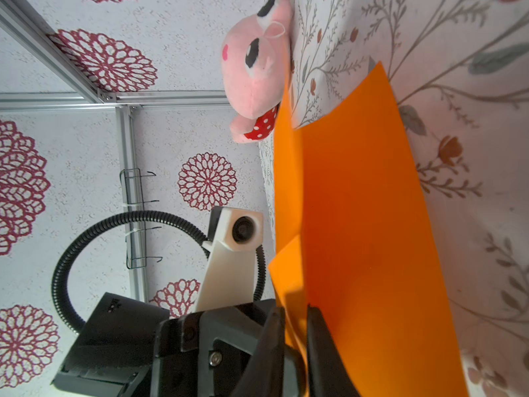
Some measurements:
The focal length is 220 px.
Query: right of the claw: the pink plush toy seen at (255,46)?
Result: No
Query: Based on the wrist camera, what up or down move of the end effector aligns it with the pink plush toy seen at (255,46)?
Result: Aligning the fingers with the pink plush toy seen at (255,46), as seen in the wrist camera, takes a vertical move of 4.4 in up.
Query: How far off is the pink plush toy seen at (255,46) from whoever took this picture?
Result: Relative to the camera, the pink plush toy seen at (255,46) sits at a depth of 9.0 in.
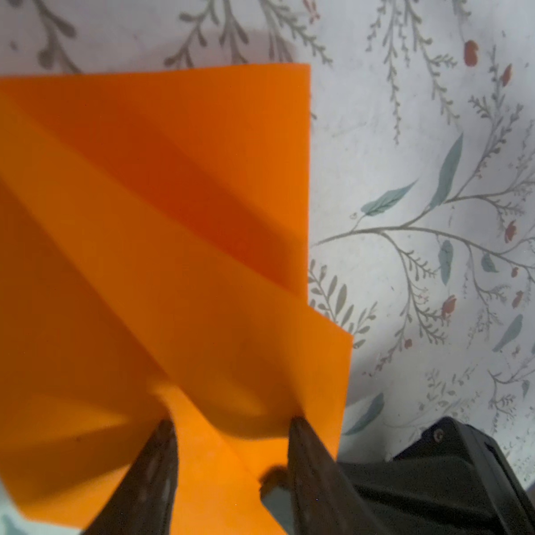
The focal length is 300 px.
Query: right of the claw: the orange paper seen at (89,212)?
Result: No
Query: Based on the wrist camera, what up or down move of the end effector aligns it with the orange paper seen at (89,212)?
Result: Aligning the fingers with the orange paper seen at (89,212), as seen in the wrist camera, takes a vertical move of 2.6 in up.
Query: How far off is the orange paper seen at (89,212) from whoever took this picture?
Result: Relative to the camera, the orange paper seen at (89,212) sits at a depth of 2.7 in.
